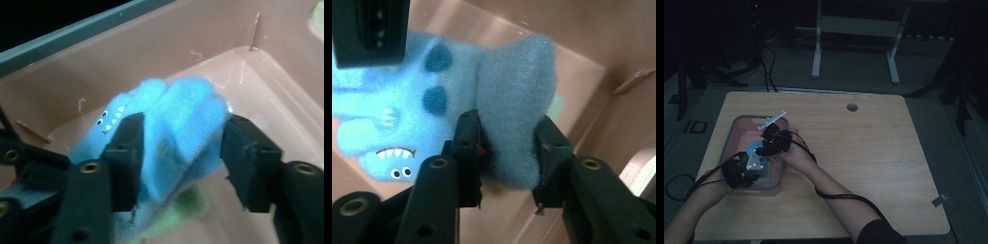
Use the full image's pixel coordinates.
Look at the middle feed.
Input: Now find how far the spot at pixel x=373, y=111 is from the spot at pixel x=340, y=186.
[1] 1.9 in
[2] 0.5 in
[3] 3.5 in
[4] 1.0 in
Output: 3
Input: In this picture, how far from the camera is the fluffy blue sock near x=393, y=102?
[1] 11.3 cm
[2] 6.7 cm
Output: 1
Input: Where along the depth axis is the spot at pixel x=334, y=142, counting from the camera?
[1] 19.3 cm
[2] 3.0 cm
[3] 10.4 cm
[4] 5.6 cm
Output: 1
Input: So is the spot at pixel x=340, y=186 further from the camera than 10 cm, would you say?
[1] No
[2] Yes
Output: 2
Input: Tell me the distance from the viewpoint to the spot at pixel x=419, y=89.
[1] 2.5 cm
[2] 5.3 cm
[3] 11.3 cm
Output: 3
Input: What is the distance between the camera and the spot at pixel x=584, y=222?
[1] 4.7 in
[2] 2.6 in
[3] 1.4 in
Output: 2
